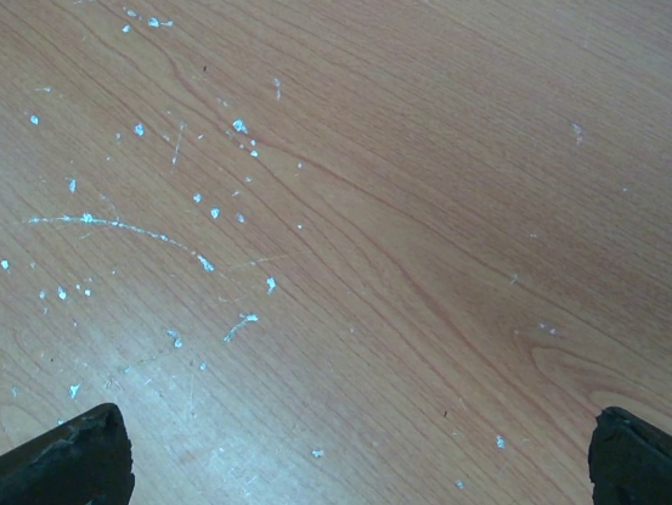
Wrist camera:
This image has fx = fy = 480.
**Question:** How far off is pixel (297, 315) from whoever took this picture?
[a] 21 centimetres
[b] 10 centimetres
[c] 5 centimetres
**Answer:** [a]

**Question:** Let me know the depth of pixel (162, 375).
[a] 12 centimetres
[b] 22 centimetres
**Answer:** [b]

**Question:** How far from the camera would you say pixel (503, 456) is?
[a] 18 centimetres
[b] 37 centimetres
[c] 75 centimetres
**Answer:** [a]

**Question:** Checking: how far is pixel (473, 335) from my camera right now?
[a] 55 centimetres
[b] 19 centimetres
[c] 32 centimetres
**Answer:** [b]

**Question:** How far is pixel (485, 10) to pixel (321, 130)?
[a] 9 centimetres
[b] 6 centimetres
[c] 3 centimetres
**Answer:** [a]

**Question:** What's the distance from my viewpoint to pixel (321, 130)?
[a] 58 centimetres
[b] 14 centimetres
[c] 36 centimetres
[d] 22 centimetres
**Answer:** [d]

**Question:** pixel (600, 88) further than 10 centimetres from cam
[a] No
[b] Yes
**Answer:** [b]

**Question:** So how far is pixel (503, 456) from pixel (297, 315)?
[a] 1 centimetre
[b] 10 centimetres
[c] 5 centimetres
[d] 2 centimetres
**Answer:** [b]

